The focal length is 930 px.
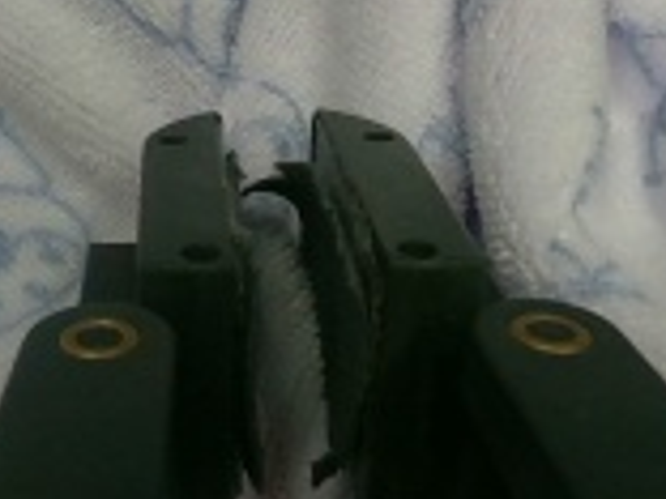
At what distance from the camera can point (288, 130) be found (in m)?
0.114

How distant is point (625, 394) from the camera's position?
0.072 meters

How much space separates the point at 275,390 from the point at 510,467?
3.4 cm

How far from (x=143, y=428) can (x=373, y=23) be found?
71 millimetres

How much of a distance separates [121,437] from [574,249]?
0.064 metres

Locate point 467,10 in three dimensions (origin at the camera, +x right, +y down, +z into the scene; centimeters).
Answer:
(1.8, -3.3, 13.1)

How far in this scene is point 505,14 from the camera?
0.125 metres

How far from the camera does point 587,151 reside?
0.114 m

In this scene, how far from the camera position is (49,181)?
0.371 ft

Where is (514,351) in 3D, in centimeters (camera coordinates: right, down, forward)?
(1.4, 0.8, 7.6)

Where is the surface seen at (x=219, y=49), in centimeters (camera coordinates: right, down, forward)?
(-1.5, -2.6, 12.0)

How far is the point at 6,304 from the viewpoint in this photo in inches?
4.16

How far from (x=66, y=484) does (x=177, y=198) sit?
0.038 metres

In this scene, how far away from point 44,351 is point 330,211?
0.122 feet

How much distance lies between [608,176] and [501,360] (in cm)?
5.3

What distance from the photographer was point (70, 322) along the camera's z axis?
2.97 inches

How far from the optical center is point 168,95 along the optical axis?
11.2cm

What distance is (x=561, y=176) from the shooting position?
4.39 inches
